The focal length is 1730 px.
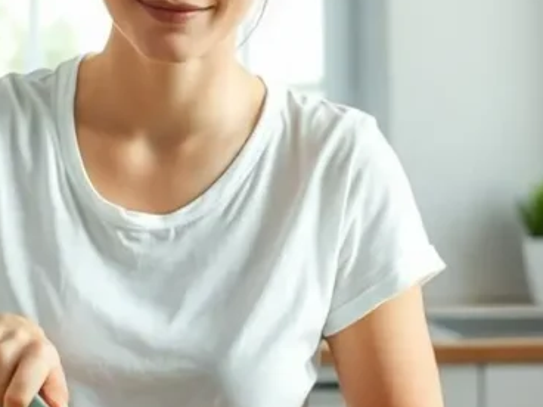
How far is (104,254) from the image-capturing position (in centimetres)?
163

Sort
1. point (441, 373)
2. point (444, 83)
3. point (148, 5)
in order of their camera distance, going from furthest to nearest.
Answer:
point (444, 83) > point (441, 373) > point (148, 5)

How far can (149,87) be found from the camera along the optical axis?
1676mm

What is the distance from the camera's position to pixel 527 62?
3654mm

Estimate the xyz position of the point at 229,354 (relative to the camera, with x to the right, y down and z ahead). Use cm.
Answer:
(-4, 14, 161)

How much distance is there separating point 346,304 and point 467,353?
4.19ft

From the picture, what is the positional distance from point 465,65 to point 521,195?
293 mm

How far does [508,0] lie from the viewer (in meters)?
3.64

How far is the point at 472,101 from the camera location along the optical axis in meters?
3.64

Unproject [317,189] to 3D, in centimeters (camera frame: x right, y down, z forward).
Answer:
(4, -1, 165)

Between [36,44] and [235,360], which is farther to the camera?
[36,44]

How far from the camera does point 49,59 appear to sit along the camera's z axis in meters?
3.64

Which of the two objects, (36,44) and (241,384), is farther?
(36,44)

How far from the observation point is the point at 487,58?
3639 mm

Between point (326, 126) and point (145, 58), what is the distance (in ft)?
0.66

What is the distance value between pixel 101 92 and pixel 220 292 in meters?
0.23

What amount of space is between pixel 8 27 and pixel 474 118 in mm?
995

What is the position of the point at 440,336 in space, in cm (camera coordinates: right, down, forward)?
(29, 23, 303)

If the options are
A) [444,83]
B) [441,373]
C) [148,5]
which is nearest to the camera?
[148,5]

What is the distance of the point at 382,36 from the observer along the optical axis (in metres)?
3.67

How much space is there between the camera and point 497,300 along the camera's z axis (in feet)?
12.0

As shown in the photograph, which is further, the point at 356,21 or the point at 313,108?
the point at 356,21

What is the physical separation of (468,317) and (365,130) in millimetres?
1807
